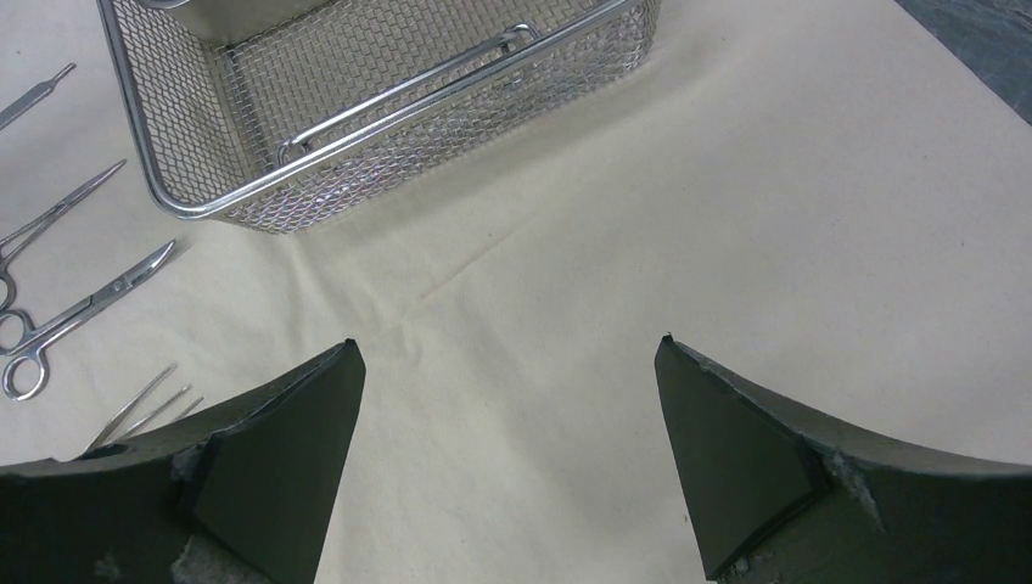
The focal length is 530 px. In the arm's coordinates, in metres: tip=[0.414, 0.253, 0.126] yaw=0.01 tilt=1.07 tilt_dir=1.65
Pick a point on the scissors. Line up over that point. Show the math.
Scissors: at (40, 337)
Going straight down, the gripper lands at: (538, 368)
Offset right in the image ≈ -0.293 m
Offset up in the image ≈ 0.019 m
Image right, in the arm's axes = (cos(yaw), sin(yaw)) = (cos(0.01), sin(0.01)) = (1.000, 0.010)
Image up, in the arm's axes = (-sin(yaw), cos(yaw)) = (-0.010, 1.000)
Move = offset right × image right + offset up × image up = -0.293 × (1.000, 0.010) + 0.019 × (-0.010, 1.000) = (-0.293, 0.016) m
New position = tip + move = (0.414, 0.253) + (-0.293, 0.016) = (0.121, 0.269) m
Distance to move = √((-0.293)² + 0.016²) = 0.293 m
Lined up before the move (within 0.02 m)? 0.293 ≥ 0.02, so no
